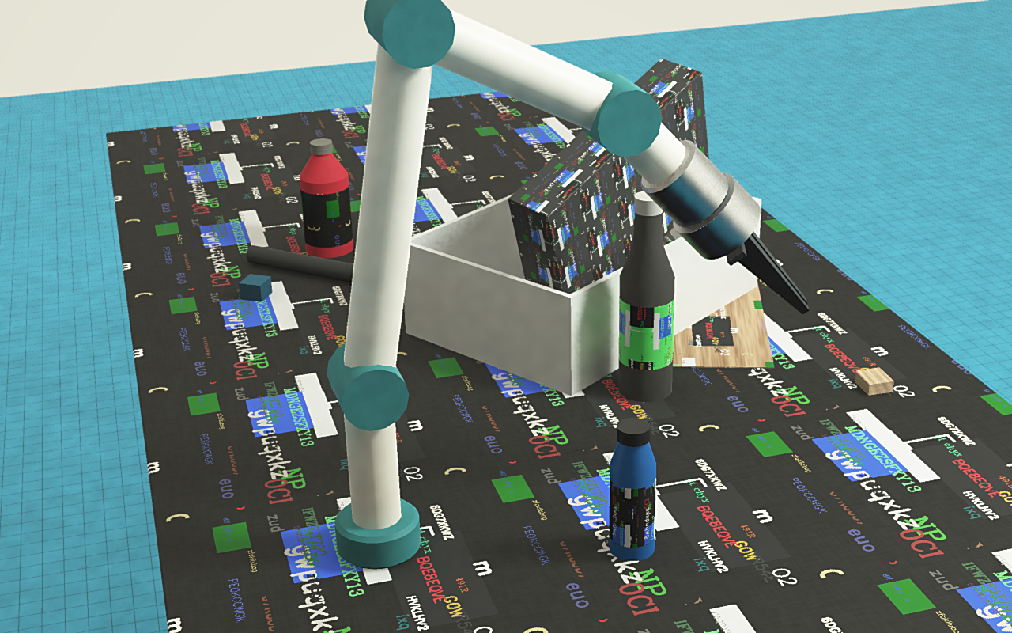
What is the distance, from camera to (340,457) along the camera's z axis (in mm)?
1527

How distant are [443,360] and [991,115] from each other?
4.087m

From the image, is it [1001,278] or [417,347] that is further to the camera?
[1001,278]

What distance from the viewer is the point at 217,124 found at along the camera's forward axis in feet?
8.453

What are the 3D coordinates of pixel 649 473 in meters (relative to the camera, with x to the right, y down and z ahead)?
(0.128, 0.140, 1.311)

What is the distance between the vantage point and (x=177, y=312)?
1866 mm

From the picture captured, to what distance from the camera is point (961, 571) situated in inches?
51.89

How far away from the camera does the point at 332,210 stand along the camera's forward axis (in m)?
1.988

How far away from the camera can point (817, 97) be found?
5.540m

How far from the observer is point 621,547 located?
1.343m

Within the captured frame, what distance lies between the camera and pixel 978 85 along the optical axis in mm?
5628

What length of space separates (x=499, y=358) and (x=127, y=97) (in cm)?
442.6

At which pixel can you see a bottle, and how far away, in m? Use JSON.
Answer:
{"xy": [326, 203], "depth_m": 1.982}

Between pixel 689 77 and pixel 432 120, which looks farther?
pixel 432 120

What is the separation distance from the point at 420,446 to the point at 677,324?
0.393 metres

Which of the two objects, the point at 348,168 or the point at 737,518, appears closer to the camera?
the point at 737,518

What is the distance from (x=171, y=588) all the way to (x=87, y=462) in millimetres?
1994

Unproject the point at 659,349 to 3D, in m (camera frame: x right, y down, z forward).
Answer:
(0.167, 0.036, 1.595)
